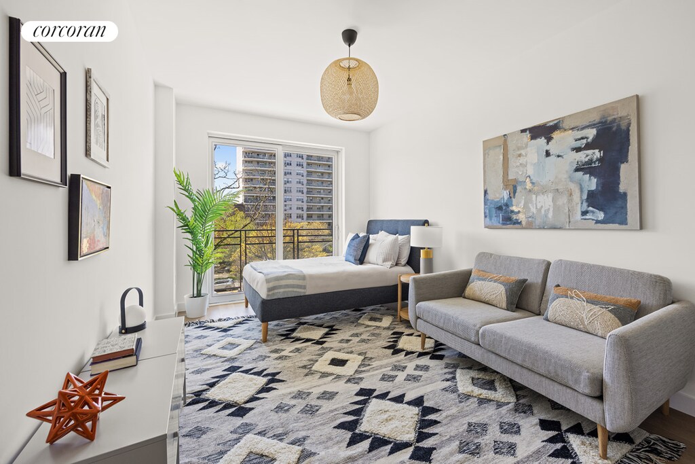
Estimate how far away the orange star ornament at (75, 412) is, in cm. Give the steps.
Endpoints: (107, 378), (46, 440)
Real span ≈ 25.9 cm
Span in the image = √((107 - 46)² + (440 - 378)²) = 87 px
Focal length ≈ 320 px
Distance = focal length × real span / span in the image = 320 × 25.9 / 87 = 95.3 cm
